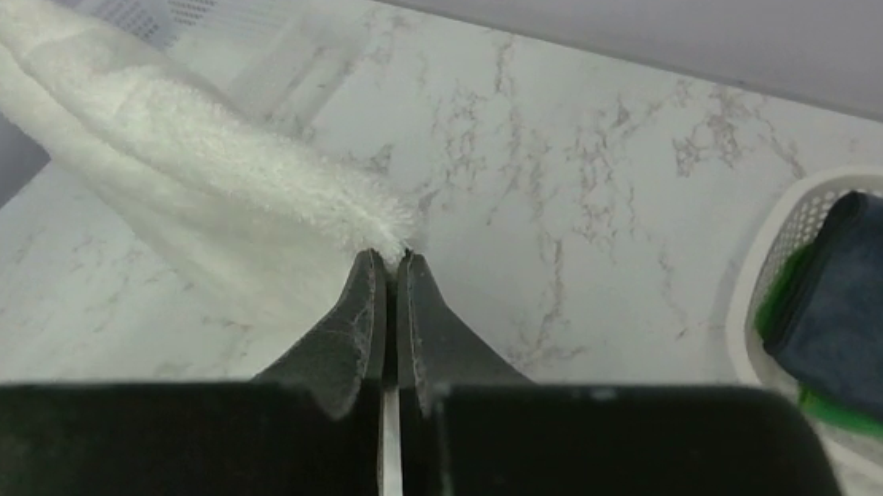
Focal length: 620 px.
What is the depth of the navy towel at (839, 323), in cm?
48.5
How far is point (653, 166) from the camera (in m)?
0.637
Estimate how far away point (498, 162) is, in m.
0.679
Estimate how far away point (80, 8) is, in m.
0.866
